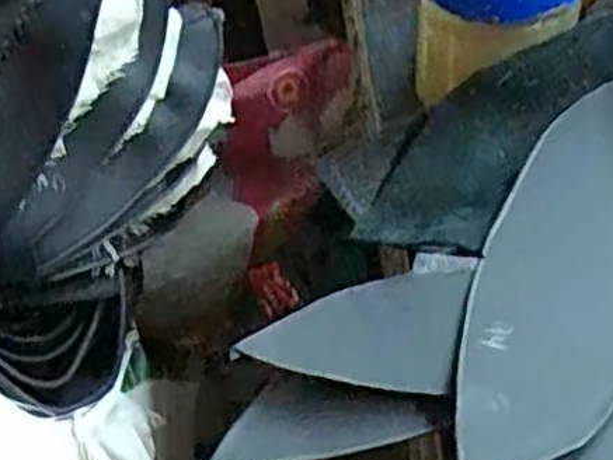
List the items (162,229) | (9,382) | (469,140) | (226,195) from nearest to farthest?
(469,140) → (9,382) → (162,229) → (226,195)

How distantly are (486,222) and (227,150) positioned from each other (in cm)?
38.2

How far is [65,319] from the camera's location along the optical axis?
61.8cm

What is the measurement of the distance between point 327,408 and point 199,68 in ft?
1.023

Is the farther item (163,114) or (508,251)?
(163,114)

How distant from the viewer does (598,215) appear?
0.402 m

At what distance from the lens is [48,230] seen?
1.860 feet

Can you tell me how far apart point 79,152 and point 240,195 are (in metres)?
0.236

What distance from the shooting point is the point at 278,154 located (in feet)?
2.525

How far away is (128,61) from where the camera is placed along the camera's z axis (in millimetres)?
562

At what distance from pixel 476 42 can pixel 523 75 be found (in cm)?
3.3

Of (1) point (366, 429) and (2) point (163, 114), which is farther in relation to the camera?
(2) point (163, 114)

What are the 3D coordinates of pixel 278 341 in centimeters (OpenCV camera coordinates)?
(-1.1, 4.4, 36.4)

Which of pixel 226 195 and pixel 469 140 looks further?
pixel 226 195

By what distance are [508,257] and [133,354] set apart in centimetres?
35.0

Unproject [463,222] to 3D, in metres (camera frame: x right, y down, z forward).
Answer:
(0.069, -0.003, 0.415)

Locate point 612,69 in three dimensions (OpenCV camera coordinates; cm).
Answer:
(14.3, -7.5, 44.7)

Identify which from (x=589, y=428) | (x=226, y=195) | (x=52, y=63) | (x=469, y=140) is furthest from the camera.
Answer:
(x=226, y=195)

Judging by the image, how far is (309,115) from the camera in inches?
29.78

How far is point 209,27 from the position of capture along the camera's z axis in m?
0.611

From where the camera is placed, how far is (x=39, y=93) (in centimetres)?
52.5

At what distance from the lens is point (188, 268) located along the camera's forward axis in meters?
0.760

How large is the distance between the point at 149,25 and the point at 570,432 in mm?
367
